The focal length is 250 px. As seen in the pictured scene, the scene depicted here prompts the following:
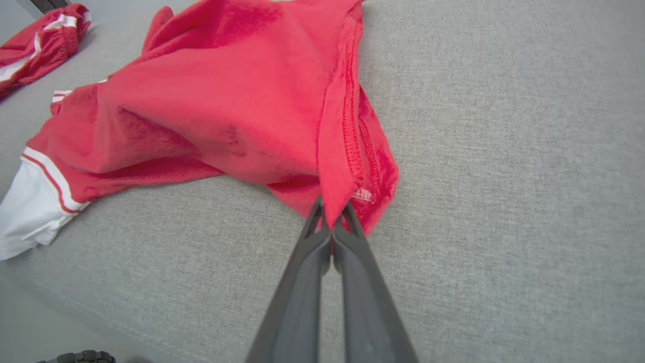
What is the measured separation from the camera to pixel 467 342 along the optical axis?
0.397 ft

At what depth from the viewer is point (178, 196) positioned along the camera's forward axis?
19.5cm

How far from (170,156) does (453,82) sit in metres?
0.226

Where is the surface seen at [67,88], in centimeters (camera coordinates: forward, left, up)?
(32.1, 34.7, 12.5)

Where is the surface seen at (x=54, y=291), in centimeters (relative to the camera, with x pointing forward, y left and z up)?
(19.3, 22.1, -9.2)

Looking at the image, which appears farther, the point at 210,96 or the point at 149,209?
the point at 149,209

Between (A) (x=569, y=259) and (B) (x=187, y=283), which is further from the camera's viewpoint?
(B) (x=187, y=283)

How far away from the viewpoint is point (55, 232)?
0.210 meters

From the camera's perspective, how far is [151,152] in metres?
0.179

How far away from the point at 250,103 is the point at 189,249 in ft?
0.367

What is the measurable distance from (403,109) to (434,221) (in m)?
0.090

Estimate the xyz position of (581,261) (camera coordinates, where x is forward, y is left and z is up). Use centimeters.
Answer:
(12.5, -13.6, -4.3)

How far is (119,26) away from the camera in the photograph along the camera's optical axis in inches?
15.85

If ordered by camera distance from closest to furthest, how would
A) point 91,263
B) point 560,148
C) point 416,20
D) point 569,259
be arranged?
point 569,259 → point 560,148 → point 91,263 → point 416,20

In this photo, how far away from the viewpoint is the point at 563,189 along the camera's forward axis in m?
0.143

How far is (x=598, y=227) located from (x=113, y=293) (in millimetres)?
316

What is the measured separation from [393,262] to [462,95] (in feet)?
0.450

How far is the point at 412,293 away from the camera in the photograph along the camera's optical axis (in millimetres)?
135

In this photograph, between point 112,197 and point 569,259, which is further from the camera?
point 112,197

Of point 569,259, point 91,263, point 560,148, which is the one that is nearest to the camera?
point 569,259

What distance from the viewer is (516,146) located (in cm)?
16.1

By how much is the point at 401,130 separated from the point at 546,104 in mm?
104

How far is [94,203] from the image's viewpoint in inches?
8.40
